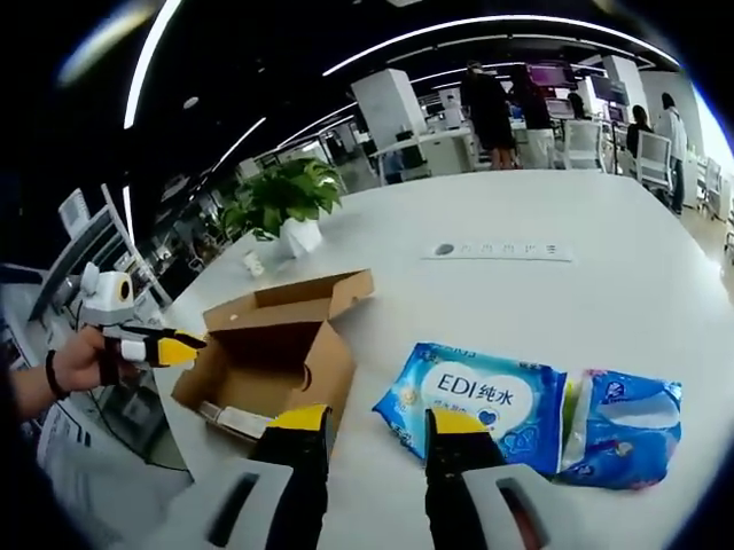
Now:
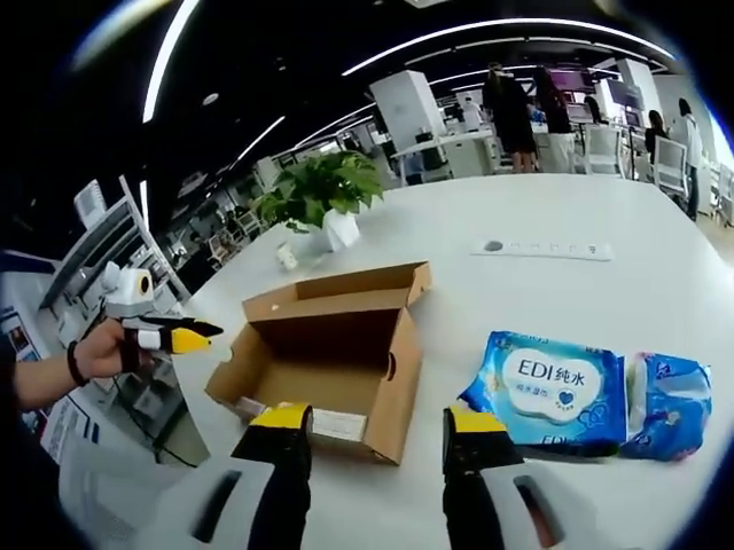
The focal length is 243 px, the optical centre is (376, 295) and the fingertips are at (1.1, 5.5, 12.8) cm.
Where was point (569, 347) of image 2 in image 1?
[499, 362]
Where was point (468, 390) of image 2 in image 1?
[380, 403]
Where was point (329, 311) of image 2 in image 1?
[269, 322]
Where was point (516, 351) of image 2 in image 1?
[440, 364]
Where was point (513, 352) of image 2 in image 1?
[437, 365]
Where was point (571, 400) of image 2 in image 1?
[493, 421]
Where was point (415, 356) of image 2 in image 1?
[342, 367]
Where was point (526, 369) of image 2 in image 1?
[447, 384]
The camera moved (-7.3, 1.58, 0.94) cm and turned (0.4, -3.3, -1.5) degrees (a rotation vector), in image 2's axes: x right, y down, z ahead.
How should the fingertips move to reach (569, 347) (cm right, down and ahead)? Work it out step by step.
In image 1: (499, 362)
Lens distortion: too large to triangulate
Depth ≈ 19.6 cm
Right of the camera ≈ 20.7 cm
Down from the camera ≈ 5.6 cm
From the fingertips = (right, down, depth) - fingertips = (20.7, 5.6, 19.6) - (1.1, 5.5, 12.8) = (19.6, 0.1, 6.8) cm
Is that point where the fingertips would close? no
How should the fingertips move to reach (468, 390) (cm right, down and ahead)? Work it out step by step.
In image 1: (380, 403)
Lens distortion: too large to triangulate
Depth ≈ 20.2 cm
Right of the camera ≈ 8.5 cm
Down from the camera ≈ 8.8 cm
From the fingertips = (right, down, depth) - fingertips = (8.5, 8.8, 20.2) - (1.1, 5.5, 12.8) = (7.4, 3.3, 7.4) cm
Is that point where the fingertips would close? no
